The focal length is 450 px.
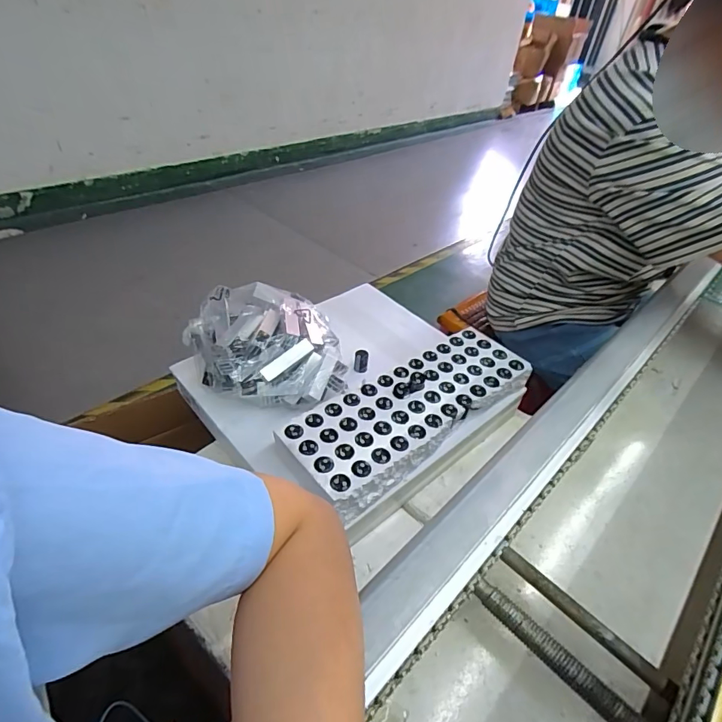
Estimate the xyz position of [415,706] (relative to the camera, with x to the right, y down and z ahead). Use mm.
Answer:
(43, 272, 357)

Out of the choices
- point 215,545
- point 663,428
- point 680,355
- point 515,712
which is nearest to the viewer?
point 215,545

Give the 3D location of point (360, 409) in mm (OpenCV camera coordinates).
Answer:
(0, 66, 619)

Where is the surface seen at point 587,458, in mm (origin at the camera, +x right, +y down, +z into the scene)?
(283, 122, 567)

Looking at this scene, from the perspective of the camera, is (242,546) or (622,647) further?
(622,647)

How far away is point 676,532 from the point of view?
0.507 m

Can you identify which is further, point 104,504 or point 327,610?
point 327,610

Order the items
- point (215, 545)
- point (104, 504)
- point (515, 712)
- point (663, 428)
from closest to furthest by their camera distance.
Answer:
point (104, 504), point (215, 545), point (515, 712), point (663, 428)

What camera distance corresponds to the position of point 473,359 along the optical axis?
71.7 centimetres

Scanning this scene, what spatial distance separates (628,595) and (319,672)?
0.362m

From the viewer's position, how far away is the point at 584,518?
502 mm

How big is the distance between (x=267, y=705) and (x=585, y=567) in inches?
14.52

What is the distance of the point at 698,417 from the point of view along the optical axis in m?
0.649

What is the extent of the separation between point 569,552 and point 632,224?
0.539 m

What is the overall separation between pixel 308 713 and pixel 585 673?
0.835 feet

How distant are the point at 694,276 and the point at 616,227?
0.140m

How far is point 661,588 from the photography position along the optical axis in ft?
1.487

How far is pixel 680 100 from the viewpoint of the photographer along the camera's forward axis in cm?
55.3

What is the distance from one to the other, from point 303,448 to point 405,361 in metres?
0.231

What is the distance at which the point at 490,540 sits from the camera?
34.9 cm

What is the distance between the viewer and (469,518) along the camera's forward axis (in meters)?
0.357

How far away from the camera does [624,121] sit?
0.671 meters

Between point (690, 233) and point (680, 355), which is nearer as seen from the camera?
point (690, 233)
